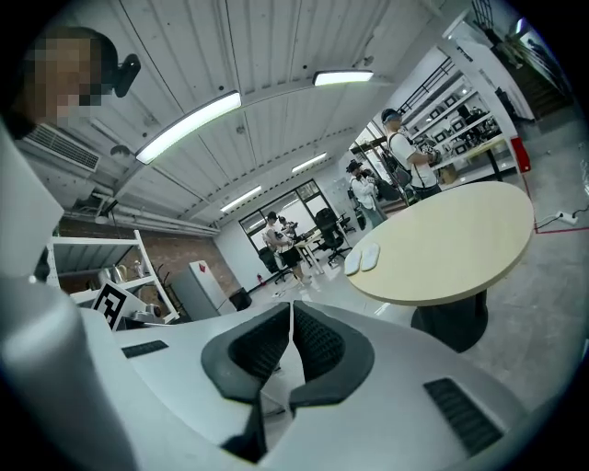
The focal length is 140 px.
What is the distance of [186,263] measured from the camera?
102.31 inches

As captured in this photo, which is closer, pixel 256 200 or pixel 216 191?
pixel 216 191

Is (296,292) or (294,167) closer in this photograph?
(296,292)

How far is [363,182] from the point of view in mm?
2174

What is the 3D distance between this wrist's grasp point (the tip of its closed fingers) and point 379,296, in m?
0.438

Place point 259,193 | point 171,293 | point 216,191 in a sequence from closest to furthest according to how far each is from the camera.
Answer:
point 171,293 → point 216,191 → point 259,193

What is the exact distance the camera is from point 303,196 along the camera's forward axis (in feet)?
15.948

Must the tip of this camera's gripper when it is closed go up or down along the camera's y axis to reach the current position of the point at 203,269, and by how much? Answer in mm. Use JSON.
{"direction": "down", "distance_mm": 597}

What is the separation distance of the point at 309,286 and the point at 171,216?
11.443ft

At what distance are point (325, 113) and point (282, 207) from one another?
3.104m

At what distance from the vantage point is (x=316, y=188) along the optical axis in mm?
4959

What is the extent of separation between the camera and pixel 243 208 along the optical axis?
4682 mm

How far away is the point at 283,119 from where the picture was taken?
2.118 metres

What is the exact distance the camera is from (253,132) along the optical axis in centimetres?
208.0

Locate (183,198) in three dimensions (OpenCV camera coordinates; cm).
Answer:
(-225.1, -70.9, 245.9)

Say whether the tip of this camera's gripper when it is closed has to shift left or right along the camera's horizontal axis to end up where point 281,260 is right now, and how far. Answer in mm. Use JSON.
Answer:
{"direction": "left", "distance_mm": 193}

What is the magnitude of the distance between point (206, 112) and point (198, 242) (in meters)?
3.540

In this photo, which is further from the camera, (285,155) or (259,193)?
(259,193)

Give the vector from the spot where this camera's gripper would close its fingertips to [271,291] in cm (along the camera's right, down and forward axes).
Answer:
(-51.6, 157.9, 353.8)

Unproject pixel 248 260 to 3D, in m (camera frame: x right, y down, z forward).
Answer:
(-1.448, 0.994, 4.638)

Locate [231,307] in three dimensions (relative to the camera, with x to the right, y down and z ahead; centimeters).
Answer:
(-110.6, 141.2, 229.3)

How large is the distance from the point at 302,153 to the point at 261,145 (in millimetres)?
1318

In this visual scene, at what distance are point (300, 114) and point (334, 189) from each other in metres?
3.178

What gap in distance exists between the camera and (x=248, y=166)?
2.998 m

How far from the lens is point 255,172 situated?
3.238 m

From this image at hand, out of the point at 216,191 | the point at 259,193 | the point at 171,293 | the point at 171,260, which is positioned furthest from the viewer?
the point at 259,193

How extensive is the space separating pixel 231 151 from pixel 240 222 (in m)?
2.763
